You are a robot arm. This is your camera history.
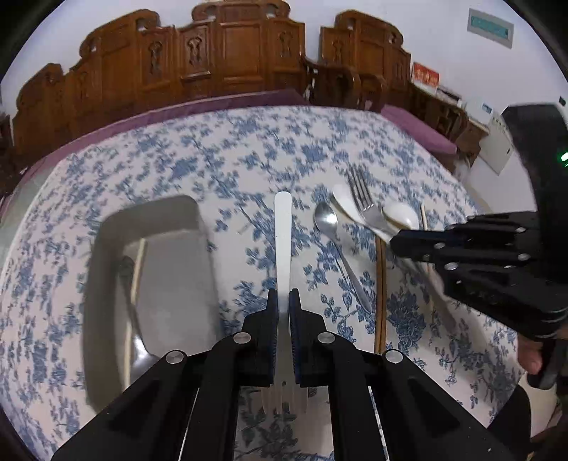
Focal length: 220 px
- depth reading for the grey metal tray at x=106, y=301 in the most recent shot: 15.9 cm
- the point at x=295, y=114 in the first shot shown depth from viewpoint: 49.7 cm
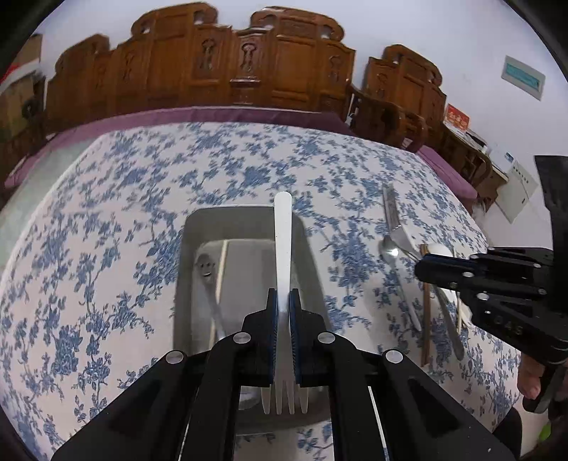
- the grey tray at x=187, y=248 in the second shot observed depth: 20.6 cm
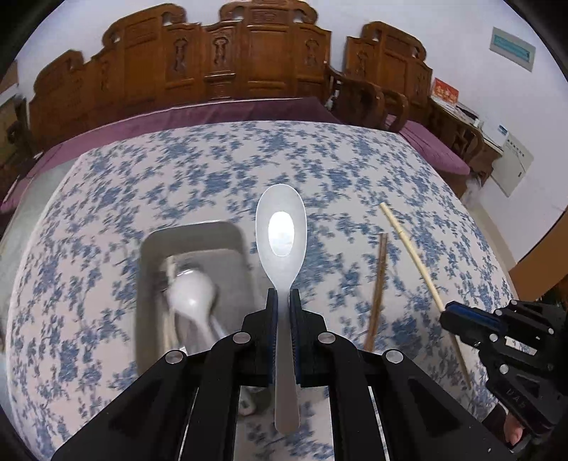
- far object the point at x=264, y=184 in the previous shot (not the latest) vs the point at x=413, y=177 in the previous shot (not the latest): The point at x=413, y=177 in the previous shot (not the latest)
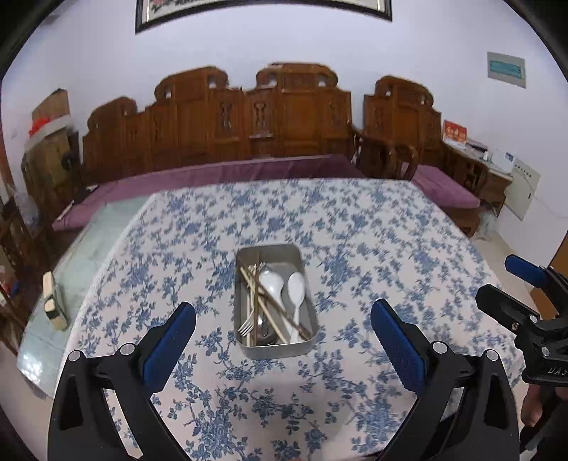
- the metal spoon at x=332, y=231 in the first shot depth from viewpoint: 25.9 cm
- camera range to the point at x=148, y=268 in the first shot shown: 20.5 cm
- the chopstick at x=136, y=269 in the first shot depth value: 20.2 cm
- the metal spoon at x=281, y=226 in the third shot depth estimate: 13.2 cm
